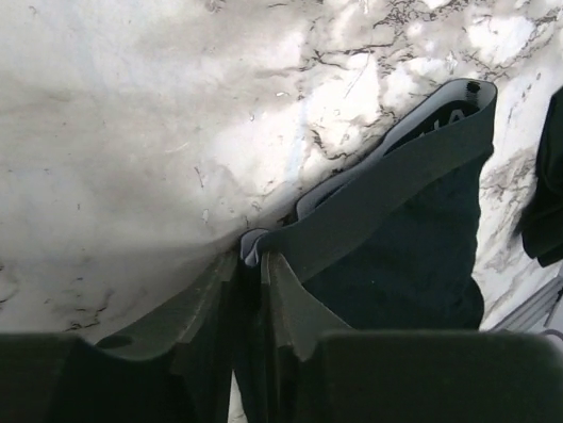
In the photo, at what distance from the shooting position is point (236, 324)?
0.504ft

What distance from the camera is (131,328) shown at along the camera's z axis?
0.080m

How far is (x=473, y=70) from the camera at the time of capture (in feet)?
0.715

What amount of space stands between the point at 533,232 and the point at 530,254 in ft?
0.062

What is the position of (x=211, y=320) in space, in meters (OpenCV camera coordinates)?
(-0.016, 0.024, 0.093)

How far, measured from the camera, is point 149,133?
0.112 meters

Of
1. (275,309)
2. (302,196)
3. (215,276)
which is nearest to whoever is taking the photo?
(275,309)

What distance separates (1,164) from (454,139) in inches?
7.48

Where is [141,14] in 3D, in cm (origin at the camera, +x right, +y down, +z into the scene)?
(-3.4, -4.8, 9.9)

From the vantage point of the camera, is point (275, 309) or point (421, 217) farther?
point (421, 217)

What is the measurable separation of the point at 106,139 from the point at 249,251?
2.57 inches

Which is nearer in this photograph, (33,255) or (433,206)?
(33,255)

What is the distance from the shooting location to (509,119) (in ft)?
0.908

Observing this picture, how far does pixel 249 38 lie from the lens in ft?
0.400

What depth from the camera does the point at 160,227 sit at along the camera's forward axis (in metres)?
0.127

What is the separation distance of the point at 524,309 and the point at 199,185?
579 millimetres

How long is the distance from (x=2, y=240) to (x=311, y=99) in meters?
0.104

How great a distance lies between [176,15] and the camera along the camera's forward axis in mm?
105

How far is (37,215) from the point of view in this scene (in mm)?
101

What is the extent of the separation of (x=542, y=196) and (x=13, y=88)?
1.334ft

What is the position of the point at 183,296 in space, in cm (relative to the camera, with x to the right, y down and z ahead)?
(-2.3, 2.0, 9.9)

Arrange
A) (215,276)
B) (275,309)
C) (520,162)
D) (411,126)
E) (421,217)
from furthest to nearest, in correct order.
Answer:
(520,162), (421,217), (411,126), (215,276), (275,309)

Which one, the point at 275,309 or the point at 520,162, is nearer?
the point at 275,309
